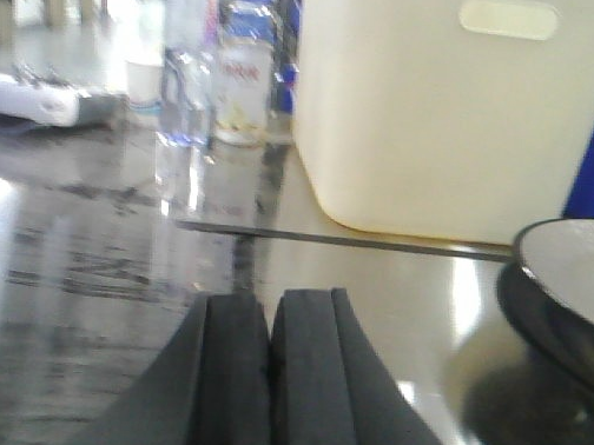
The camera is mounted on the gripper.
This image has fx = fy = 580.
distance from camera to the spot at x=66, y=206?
47.1cm
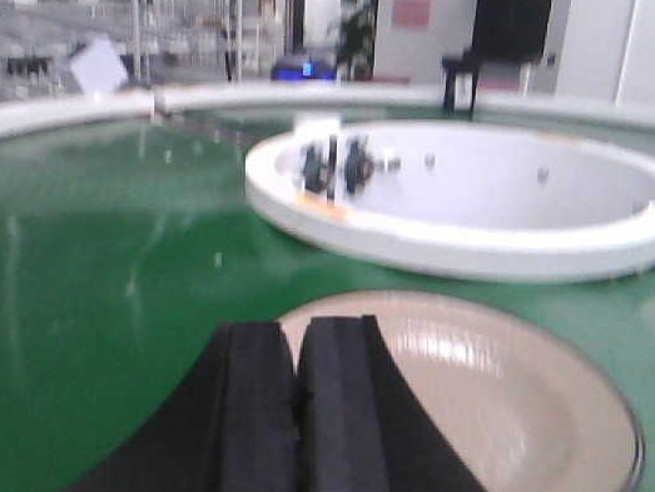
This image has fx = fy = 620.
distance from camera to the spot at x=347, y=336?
11.0cm
